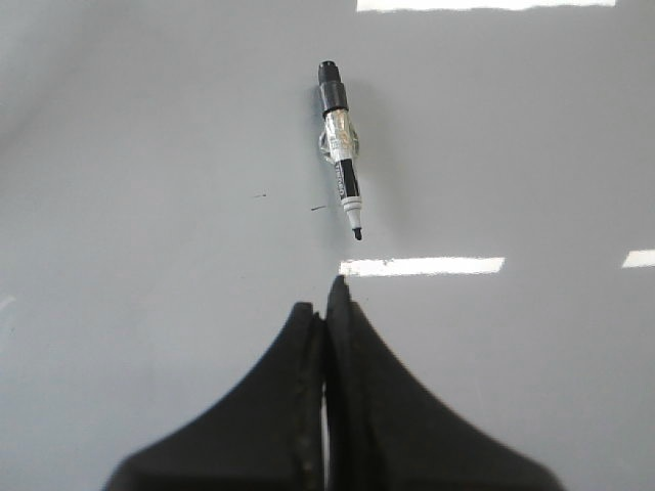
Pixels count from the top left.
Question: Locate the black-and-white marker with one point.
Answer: (343, 165)

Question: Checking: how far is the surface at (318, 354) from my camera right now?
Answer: ~9.2 cm

